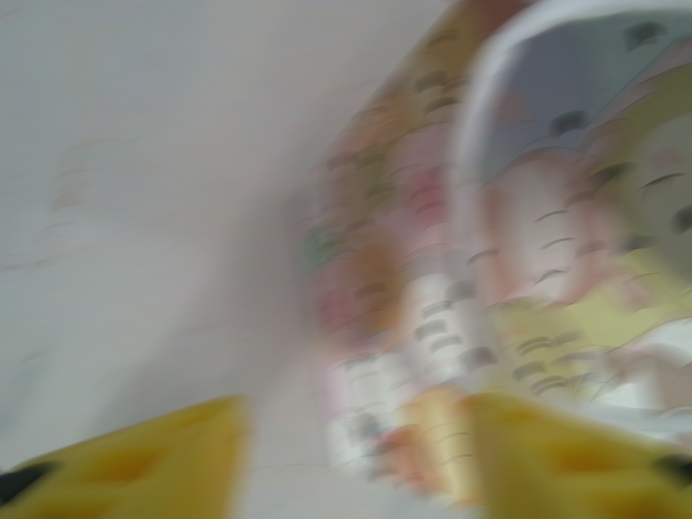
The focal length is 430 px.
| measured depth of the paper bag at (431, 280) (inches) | 7.9 |
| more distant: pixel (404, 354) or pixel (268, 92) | pixel (268, 92) |
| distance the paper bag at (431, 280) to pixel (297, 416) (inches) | 6.4 |
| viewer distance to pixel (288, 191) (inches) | 13.5 |
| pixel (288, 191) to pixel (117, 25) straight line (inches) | 6.9 |
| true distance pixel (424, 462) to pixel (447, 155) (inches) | 6.0 |
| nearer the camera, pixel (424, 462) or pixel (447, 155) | pixel (447, 155) |
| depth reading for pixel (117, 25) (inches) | 12.4 |
